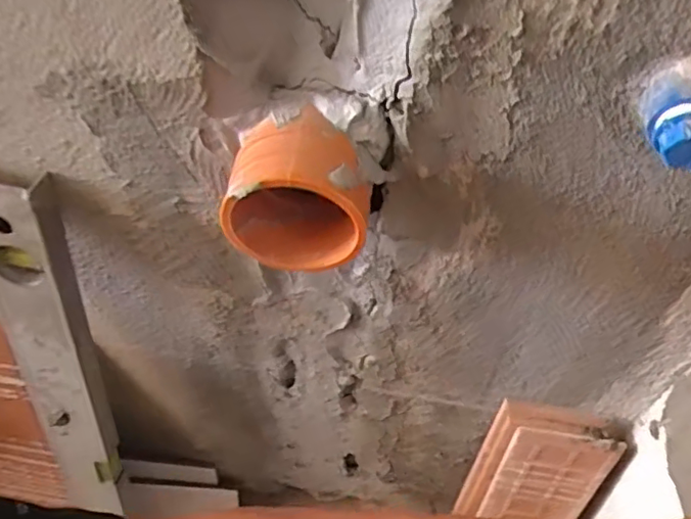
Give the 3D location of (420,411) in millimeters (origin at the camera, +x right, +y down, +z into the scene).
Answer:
(62, 126, 516)

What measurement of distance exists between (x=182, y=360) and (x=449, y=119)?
0.337 metres

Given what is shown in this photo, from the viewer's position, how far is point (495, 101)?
0.261 metres

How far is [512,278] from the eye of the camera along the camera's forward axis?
0.356m

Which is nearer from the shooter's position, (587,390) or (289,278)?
(289,278)

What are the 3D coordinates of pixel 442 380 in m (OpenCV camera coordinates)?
(0.073, 0.091, 0.470)

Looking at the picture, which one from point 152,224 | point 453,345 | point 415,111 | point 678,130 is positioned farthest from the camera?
point 453,345

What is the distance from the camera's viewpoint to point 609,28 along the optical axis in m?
0.229

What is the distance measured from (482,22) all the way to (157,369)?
422 mm

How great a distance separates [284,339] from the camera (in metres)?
0.465

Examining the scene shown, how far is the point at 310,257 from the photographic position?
0.306 metres

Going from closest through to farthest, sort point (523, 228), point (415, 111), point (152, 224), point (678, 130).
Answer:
point (678, 130) → point (415, 111) → point (523, 228) → point (152, 224)

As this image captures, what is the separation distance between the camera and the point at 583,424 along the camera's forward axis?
18.37 inches

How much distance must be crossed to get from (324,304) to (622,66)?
23.6 cm

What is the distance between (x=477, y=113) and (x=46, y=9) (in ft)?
0.628

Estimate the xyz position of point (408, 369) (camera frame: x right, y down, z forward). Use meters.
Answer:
(0.047, 0.082, 0.465)

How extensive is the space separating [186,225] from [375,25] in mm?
172

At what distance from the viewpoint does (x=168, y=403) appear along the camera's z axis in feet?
1.993

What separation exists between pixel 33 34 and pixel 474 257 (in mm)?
244

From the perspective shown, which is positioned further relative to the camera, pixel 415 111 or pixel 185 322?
pixel 185 322

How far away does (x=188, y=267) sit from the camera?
0.402 metres

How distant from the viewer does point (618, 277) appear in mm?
339
